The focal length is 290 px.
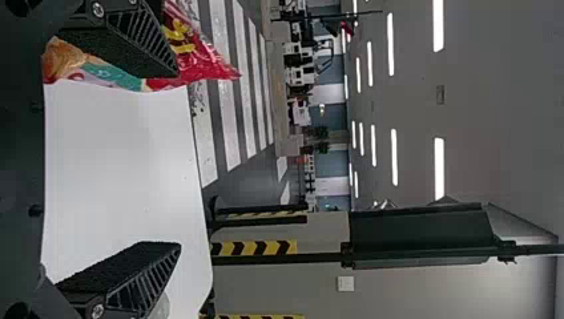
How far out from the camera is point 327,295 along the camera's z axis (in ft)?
7.678

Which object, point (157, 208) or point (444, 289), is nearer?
point (157, 208)

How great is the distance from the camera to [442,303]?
2245mm

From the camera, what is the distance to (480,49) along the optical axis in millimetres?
2878

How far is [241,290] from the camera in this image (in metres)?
2.426

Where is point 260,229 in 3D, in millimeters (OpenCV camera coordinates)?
(-263, 708, 2876)

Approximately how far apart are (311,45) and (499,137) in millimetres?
8270

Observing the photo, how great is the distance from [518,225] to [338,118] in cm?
1145.6

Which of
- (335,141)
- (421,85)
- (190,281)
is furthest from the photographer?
(335,141)

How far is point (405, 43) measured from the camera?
5.233m

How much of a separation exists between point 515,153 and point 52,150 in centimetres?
309.8

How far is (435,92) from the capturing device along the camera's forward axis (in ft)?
13.196

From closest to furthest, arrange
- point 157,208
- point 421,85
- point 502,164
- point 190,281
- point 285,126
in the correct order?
1. point 157,208
2. point 190,281
3. point 502,164
4. point 421,85
5. point 285,126

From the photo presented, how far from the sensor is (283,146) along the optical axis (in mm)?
6866

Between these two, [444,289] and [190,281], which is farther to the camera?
[444,289]

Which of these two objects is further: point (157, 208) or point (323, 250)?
point (323, 250)

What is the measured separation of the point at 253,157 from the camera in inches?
176.31

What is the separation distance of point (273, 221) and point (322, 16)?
5254mm

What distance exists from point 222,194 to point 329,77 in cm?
1160.3

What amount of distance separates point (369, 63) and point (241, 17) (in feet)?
17.069

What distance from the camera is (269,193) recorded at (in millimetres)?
5658

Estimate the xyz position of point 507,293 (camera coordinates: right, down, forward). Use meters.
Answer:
(1.689, 1.033, 2.191)

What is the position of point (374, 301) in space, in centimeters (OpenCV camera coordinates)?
(70.4, 114.6, 230.0)
